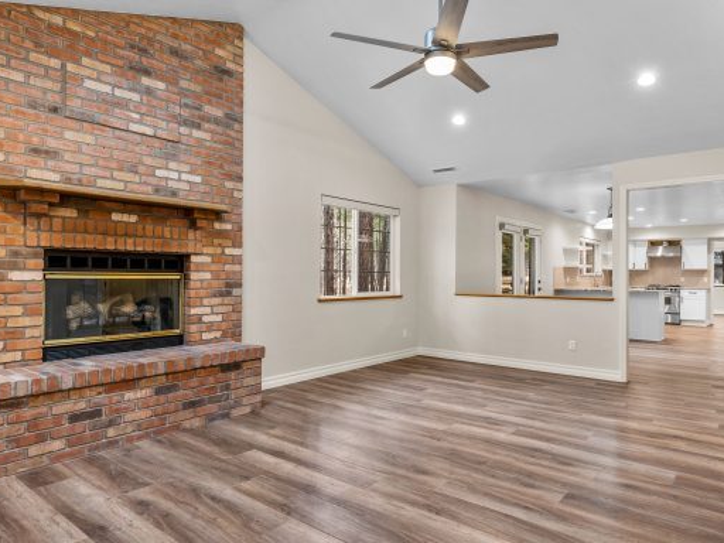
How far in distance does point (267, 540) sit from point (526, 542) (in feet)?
3.52

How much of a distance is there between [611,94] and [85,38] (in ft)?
13.3

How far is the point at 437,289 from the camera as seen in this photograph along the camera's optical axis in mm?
6762

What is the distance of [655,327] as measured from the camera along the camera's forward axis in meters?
8.26

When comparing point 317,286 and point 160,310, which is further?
point 317,286

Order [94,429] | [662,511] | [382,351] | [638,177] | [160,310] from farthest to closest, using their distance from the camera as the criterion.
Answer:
[382,351] → [638,177] → [160,310] → [94,429] → [662,511]

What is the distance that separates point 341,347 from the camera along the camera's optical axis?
5776 mm

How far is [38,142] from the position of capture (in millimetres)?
3504

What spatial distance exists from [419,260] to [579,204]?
3866mm

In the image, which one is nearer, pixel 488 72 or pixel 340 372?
pixel 488 72

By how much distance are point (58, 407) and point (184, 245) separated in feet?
4.99

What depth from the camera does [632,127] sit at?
463 cm

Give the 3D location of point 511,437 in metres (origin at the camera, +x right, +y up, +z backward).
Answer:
(1.02, -1.13, -3.44)

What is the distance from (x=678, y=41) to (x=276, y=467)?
12.7 ft

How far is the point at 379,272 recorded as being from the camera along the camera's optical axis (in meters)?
6.47

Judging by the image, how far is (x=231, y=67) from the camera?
463 cm

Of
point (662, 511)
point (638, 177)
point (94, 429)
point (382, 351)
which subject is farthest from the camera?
point (382, 351)

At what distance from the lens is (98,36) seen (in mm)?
3794

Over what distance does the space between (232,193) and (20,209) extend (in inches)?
63.9

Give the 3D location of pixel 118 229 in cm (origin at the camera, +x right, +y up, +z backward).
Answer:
(-175, 30, -382)

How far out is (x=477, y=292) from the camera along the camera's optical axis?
23.7ft

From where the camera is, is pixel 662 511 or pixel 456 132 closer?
pixel 662 511

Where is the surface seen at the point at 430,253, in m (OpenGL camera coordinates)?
(0.93, 0.24, -6.85)
